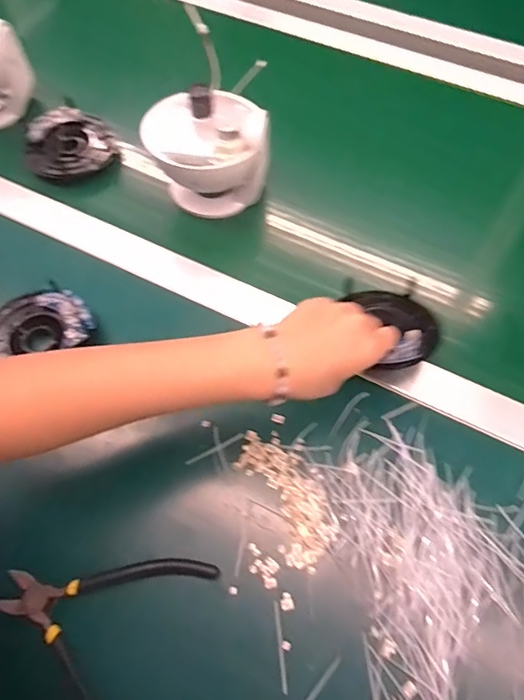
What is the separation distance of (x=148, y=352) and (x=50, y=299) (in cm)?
18.1

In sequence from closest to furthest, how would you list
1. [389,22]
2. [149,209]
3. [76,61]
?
1. [149,209]
2. [389,22]
3. [76,61]

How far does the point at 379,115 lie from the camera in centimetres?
65.9

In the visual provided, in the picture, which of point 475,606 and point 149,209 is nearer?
point 475,606

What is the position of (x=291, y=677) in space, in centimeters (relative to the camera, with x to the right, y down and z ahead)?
(2.0, 22.3, 32.4)

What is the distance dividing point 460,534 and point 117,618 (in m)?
0.260

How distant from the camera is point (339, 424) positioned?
0.407 m

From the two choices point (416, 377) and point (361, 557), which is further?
point (416, 377)

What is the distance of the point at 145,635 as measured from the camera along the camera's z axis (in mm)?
340

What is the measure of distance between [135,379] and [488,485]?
0.942 feet

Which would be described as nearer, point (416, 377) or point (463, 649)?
point (463, 649)

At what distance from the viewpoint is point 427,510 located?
369 millimetres

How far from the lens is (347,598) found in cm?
34.6

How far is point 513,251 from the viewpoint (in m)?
0.927

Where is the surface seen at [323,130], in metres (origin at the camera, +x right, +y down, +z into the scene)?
(0.087, -0.308, 0.680)

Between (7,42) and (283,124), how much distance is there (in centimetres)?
34.2

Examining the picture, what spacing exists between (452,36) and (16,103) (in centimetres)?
59.4

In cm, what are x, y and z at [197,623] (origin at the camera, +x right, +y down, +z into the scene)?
(-4.6, 19.5, 34.2)

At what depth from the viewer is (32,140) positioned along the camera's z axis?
552 millimetres

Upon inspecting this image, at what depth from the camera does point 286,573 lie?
1.165ft

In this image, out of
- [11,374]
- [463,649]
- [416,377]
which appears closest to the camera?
[11,374]

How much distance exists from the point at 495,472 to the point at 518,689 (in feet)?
0.486

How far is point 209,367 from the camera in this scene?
1.025 feet
